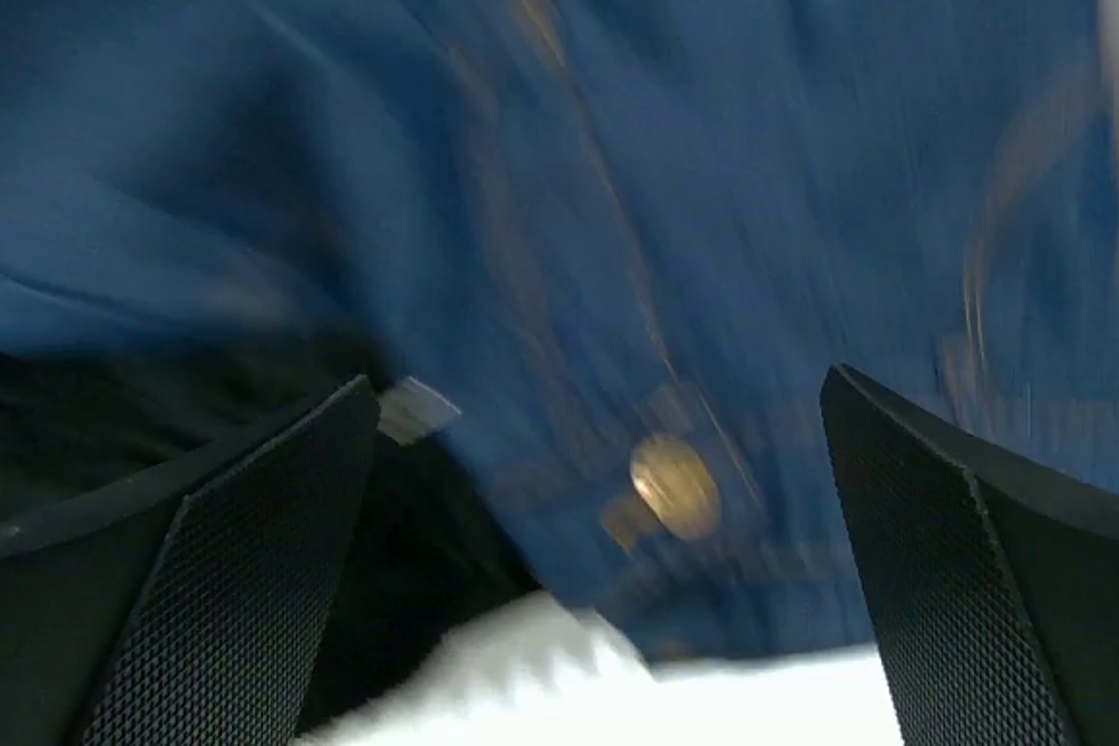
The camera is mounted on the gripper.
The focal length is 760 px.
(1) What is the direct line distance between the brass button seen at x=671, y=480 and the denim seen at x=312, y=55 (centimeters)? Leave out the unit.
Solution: 16.6
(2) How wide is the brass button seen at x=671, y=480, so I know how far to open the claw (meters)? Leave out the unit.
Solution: 0.021
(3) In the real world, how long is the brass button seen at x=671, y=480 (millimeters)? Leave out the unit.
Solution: 33
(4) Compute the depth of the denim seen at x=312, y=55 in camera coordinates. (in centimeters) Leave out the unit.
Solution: 22.5
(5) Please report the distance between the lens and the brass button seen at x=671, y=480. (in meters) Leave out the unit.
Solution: 0.228
